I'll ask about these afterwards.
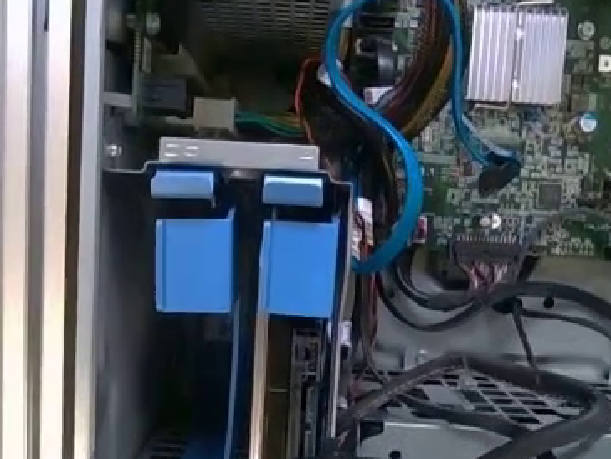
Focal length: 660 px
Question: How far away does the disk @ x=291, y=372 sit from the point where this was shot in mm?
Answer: 190

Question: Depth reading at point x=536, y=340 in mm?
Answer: 333

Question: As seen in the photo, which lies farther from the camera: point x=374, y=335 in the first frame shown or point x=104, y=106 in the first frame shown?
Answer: point x=374, y=335 in the first frame shown

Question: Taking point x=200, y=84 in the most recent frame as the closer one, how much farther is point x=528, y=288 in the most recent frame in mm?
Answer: 58

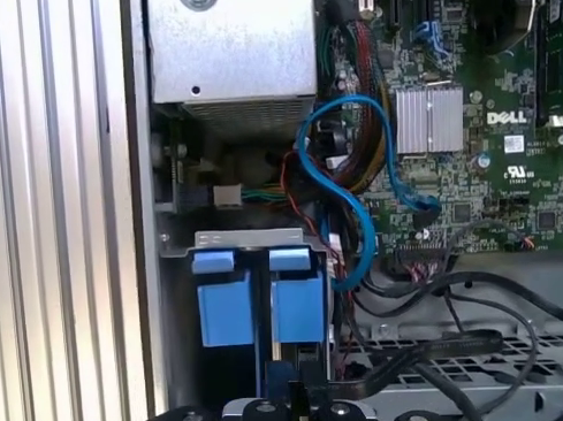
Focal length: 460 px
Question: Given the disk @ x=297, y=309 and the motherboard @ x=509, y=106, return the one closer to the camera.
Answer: disk

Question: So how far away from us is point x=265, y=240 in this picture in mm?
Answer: 184

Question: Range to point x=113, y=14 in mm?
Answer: 336

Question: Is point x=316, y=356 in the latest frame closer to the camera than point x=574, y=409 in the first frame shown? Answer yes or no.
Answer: Yes.

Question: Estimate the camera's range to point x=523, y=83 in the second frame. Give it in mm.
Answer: 316

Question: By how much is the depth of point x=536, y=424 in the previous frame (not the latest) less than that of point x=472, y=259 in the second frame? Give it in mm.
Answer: 76

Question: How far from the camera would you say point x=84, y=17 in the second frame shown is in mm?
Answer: 336

